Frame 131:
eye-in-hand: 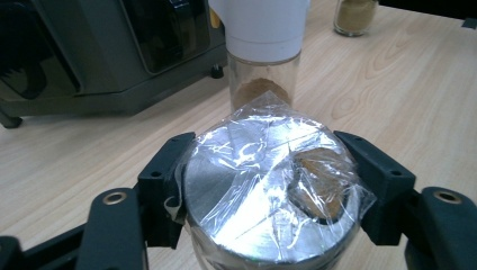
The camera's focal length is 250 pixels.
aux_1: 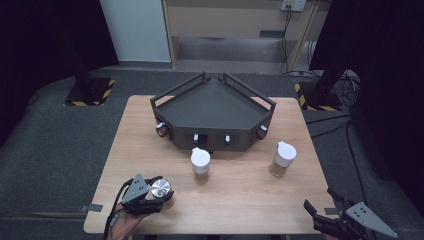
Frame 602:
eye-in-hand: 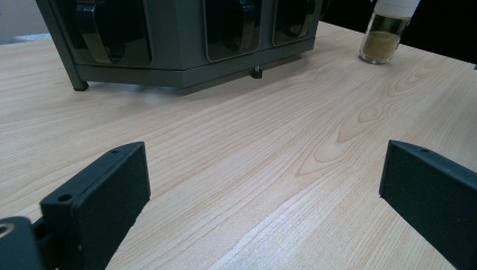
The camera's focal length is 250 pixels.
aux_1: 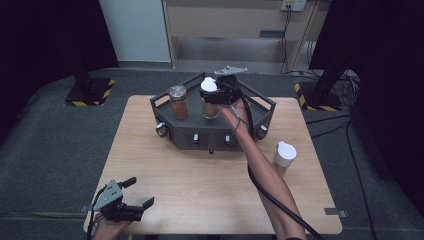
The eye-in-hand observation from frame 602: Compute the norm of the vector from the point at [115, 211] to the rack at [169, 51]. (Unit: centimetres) Best guess: 23.7 cm.
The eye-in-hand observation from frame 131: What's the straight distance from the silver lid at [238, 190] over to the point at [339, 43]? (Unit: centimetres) It comes to 40.0 cm.
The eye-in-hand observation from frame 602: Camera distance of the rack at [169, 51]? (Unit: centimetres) It's about 27.3 cm away.
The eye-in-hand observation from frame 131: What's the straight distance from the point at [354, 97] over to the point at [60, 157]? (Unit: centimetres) Around 33.2 cm, point to point.
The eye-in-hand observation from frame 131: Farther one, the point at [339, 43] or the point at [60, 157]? The point at [339, 43], it's more distant.
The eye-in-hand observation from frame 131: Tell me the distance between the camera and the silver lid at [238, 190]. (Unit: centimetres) Its depth is about 7.5 cm.
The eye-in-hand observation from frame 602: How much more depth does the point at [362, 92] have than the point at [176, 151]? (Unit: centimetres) 11.9 cm more distance.
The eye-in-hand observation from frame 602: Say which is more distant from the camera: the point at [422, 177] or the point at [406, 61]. That would be the point at [406, 61].
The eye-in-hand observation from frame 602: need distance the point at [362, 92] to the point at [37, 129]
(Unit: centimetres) I'd say 41.3 cm.
